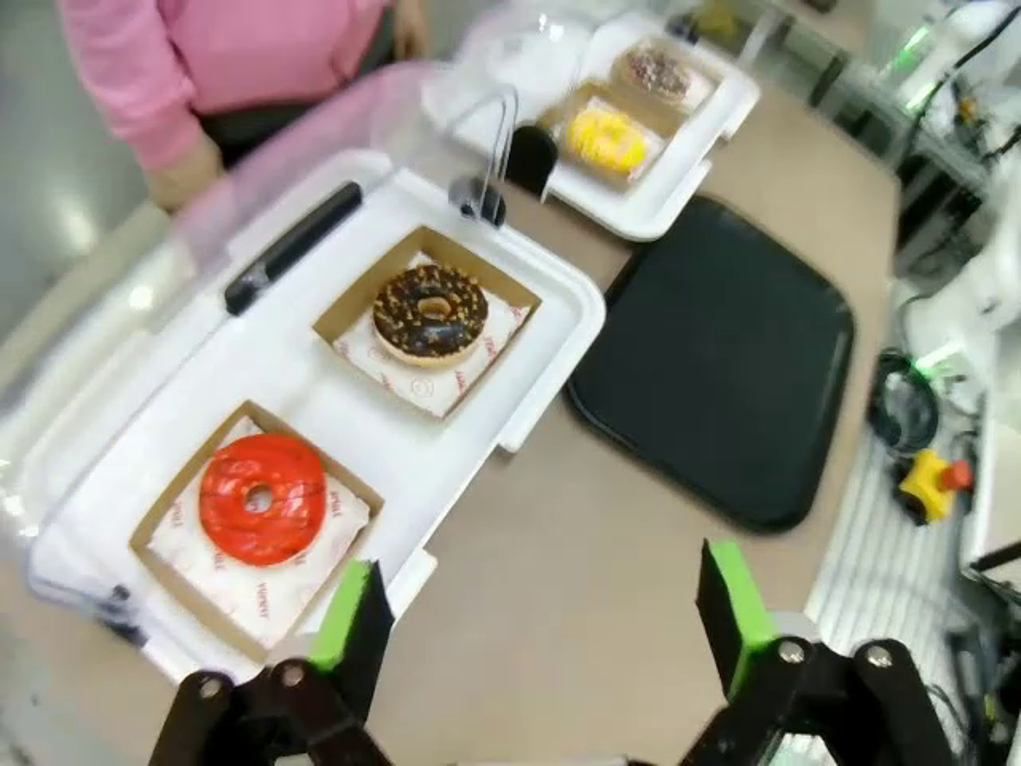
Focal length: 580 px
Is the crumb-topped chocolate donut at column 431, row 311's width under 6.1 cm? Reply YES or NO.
NO
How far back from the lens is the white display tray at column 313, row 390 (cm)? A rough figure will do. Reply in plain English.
The camera is 44 cm from the white display tray at column 313, row 390.
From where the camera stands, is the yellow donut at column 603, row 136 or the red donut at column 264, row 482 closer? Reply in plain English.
The red donut is nearer the lens.
